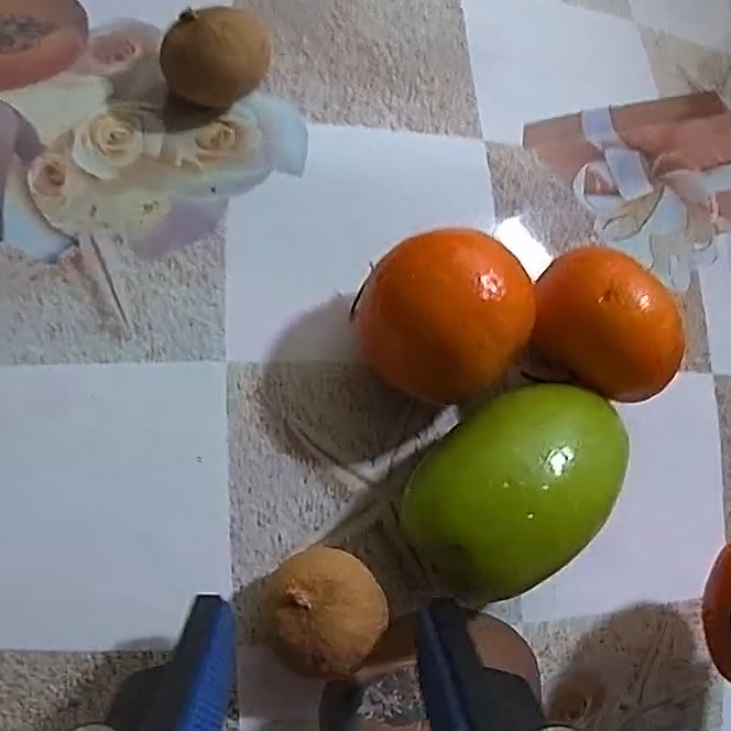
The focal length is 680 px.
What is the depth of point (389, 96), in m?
0.16
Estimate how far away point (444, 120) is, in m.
0.16
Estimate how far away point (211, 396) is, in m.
0.14
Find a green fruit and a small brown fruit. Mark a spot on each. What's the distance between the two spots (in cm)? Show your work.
Green fruit: at (514, 491), depth ≈ 11.9 cm
Small brown fruit: at (325, 611), depth ≈ 12.1 cm
Offset in the image plane ≈ 4.1 cm
Depth offset = 12.1 − 11.9 = 0.2 cm
Total distance = √(offset in the image plane² + depth offset²) = √(4.1² + 0.2²) = 4.1 cm
